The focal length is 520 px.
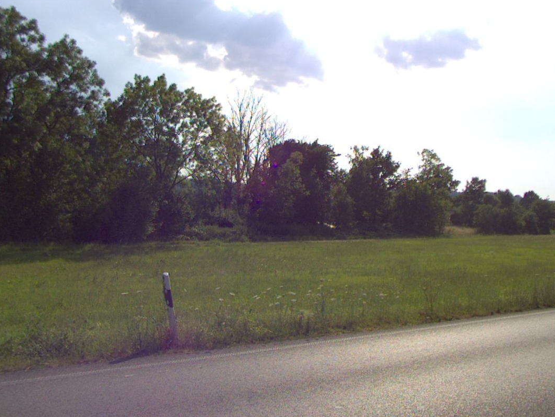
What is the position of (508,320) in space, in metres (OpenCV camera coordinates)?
(4.24, 2.00, 9.82)

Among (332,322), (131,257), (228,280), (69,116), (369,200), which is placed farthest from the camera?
(369,200)

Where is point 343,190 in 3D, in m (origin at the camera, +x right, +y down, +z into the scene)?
(9.69, -2.59, 78.44)

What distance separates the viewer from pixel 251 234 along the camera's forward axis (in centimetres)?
4916

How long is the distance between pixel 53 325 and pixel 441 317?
7.41 m

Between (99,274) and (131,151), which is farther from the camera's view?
(131,151)

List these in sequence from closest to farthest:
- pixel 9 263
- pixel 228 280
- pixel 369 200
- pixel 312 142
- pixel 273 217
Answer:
1. pixel 228 280
2. pixel 9 263
3. pixel 273 217
4. pixel 312 142
5. pixel 369 200

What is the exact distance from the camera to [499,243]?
53104mm

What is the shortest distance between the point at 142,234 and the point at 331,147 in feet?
122

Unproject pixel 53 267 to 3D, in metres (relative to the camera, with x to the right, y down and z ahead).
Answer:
(-9.37, 2.37, 20.91)

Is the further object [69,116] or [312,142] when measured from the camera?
[312,142]

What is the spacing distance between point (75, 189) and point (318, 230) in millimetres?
28079

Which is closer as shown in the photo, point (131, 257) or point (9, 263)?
point (9, 263)

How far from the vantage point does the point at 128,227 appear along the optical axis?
3930 cm

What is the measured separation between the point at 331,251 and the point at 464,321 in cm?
2659

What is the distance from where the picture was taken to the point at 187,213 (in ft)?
154

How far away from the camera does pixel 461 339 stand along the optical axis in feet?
25.6

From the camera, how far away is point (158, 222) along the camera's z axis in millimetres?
44544

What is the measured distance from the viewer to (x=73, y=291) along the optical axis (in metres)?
13.9

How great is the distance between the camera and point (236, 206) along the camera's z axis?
6578cm

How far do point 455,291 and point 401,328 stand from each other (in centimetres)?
677

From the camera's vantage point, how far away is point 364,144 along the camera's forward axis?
79.0m

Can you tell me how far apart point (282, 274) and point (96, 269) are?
7.53 m
